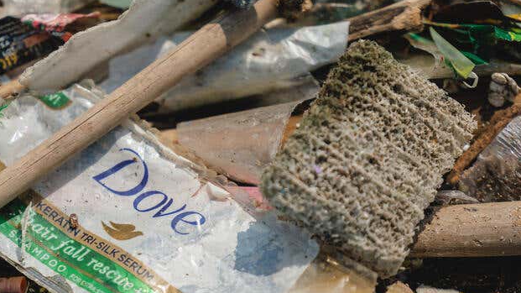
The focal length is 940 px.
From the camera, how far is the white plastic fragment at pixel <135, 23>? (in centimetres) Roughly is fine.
27cm
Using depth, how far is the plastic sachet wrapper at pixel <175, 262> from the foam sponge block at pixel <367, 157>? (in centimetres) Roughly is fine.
5cm
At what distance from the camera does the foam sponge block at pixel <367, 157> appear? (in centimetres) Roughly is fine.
23cm
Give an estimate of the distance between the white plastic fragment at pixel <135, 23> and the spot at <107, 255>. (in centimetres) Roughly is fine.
7cm
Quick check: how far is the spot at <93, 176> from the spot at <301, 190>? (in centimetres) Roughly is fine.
6cm
